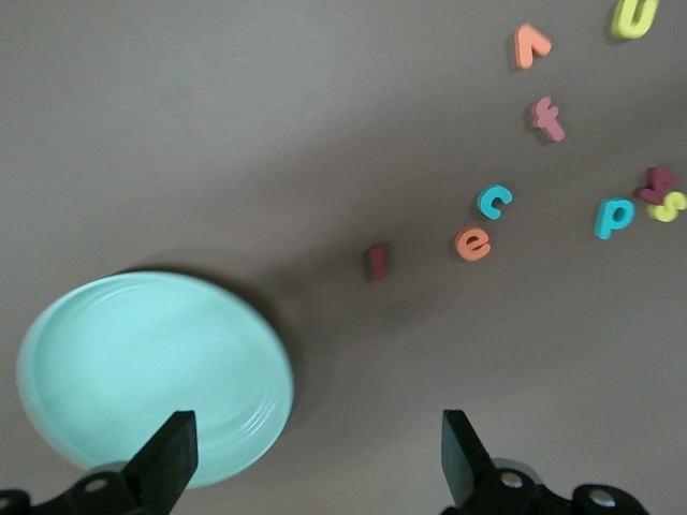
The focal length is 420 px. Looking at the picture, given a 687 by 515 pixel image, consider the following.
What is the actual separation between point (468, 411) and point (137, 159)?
0.342 m

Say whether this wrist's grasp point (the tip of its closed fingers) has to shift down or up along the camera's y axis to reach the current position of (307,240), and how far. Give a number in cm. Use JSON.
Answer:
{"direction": "up", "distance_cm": 7.8}

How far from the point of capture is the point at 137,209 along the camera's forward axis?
0.295m

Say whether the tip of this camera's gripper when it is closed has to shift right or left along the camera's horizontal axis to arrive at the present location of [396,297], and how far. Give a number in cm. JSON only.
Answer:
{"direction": "right", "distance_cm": 5.0}

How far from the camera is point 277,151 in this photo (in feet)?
0.950

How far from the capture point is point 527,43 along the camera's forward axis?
10.71 inches

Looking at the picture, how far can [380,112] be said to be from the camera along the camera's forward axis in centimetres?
28.6

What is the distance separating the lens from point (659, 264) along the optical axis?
1.128ft

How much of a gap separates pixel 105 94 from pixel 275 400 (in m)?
0.252

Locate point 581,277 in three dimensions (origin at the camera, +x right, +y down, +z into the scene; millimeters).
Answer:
(194, 13, 342)

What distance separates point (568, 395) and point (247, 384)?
291 millimetres

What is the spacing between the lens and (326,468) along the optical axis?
389 mm

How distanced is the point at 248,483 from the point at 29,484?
191 millimetres

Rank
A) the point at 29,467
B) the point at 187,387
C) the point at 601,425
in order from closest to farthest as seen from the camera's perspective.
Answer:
the point at 187,387
the point at 29,467
the point at 601,425

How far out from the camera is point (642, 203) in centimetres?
32.4

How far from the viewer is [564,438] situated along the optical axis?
40.1 cm

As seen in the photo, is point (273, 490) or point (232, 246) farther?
point (273, 490)

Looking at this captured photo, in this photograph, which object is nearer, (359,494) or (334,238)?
(334,238)

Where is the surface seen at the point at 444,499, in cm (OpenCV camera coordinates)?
(9.9, 23.8, 41.5)

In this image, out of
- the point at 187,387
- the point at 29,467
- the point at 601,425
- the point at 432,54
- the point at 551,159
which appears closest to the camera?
the point at 432,54

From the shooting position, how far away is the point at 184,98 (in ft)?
0.896

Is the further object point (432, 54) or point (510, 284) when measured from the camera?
point (510, 284)

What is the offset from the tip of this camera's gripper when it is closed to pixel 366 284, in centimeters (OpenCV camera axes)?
(2.6, -4.4, 16.5)

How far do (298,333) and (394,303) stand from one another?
0.081 m

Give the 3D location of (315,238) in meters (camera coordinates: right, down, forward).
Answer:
(-0.024, -0.018, 0.313)

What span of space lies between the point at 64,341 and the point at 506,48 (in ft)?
1.254

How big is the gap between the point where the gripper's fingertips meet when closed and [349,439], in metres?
0.237
